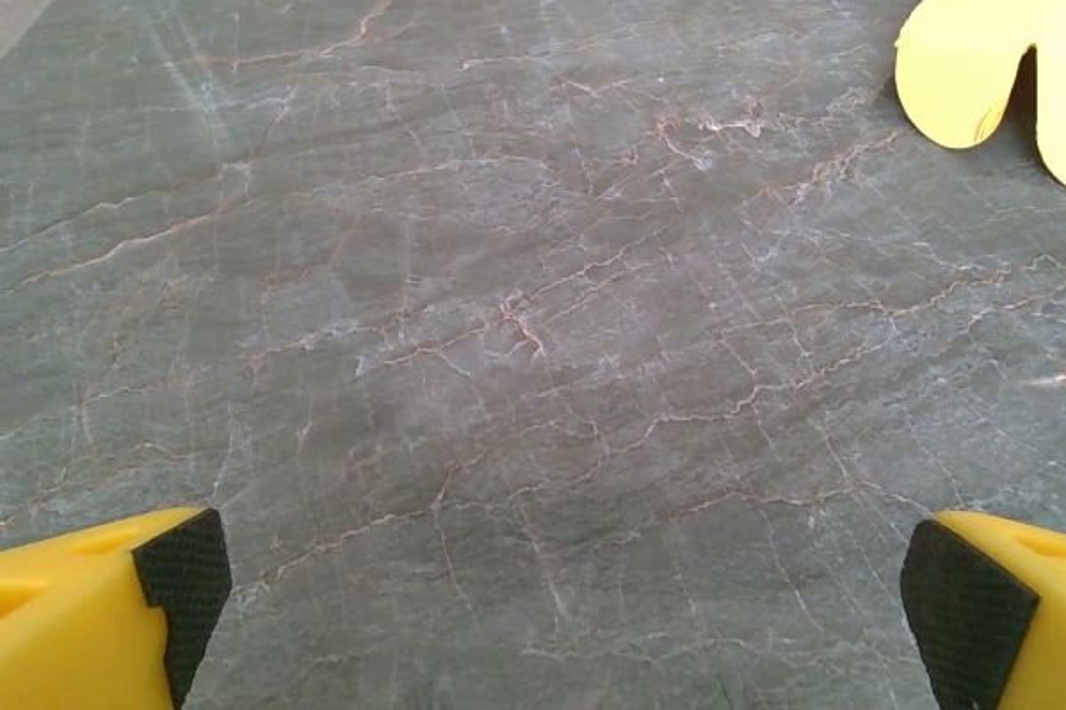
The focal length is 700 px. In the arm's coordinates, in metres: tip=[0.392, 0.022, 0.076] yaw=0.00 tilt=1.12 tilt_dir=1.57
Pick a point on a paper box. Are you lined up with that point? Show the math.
Paper box: pixel (1050, 34)
Where the gripper would land if it went straight down: (574, 649)
Gap right in the picture ≈ 0.151 m
Gap up in the picture ≈ 0.164 m
Picture right, in the arm's axes = (cos(yaw), sin(yaw)) = (cos(0.00), sin(0.00)) = (1.000, 0.000)
Picture up, in the arm's axes = (-sin(yaw), cos(yaw)) = (0.000, 1.000)
Move = gap right × picture right + gap up × picture up = 0.151 × (1.000, 0.000) + 0.164 × (0.000, 1.000) = (0.151, 0.164) m
New position = tip + move = (0.392, 0.022) + (0.151, 0.164) = (0.543, 0.186) m
Length of the move = √(0.151² + 0.164²) = 0.223 m
Lined up (within 0.02 m)? 0.223 ≥ 0.02, so no
